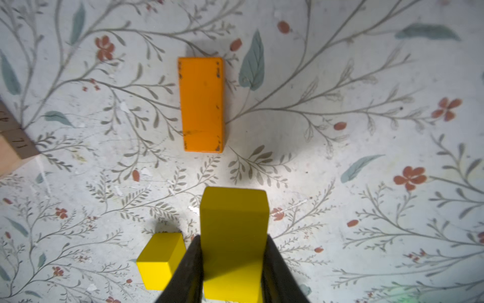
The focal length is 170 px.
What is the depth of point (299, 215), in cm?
14.2
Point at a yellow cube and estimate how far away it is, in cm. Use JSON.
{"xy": [160, 257], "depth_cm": 14.1}
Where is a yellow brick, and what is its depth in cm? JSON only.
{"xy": [234, 209], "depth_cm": 7.1}
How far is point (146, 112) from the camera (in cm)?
13.2
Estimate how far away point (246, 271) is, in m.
0.082
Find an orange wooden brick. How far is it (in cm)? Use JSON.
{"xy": [200, 72], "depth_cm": 10.5}
